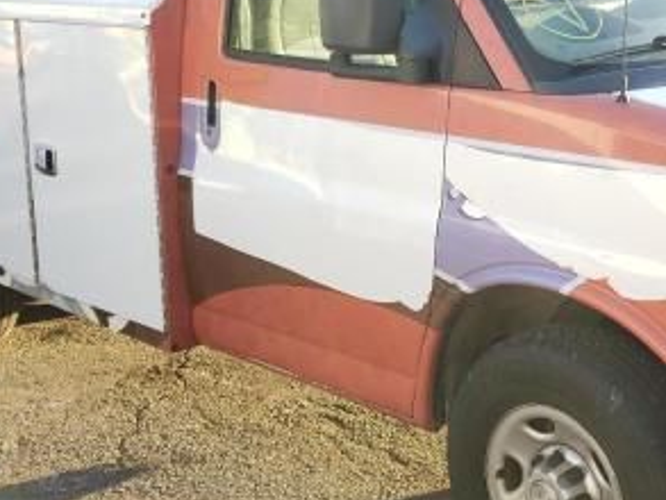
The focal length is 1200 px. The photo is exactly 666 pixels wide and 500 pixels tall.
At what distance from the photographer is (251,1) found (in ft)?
13.3

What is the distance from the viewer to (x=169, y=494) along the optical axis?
4.38m

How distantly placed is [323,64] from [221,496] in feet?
5.21

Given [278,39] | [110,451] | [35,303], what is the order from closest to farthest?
[278,39]
[110,451]
[35,303]

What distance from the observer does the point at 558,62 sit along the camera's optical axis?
10.5ft

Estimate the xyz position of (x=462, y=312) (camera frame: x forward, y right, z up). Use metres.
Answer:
(3.43, 0.37, -0.18)

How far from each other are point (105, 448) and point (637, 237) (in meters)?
2.65

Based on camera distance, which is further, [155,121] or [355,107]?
[155,121]

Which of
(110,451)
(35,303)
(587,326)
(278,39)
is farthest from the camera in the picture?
(35,303)

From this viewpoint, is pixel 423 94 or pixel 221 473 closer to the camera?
pixel 423 94

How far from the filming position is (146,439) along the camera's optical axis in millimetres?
4892

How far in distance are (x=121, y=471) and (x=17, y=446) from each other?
55 centimetres

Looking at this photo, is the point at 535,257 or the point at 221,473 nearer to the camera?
the point at 535,257

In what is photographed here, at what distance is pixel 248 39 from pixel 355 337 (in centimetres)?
106

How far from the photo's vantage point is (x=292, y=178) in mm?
3849

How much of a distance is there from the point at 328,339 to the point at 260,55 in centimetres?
96

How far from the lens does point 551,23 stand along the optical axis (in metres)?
3.31

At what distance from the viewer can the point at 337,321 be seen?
384cm

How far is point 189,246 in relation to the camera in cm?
436

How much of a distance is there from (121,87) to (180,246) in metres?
0.61

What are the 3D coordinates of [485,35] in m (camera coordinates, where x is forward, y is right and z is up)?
(3.25, 0.42, 0.59)

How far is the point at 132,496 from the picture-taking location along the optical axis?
14.4 ft

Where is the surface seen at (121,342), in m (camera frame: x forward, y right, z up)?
(6.17, -1.03, -0.45)
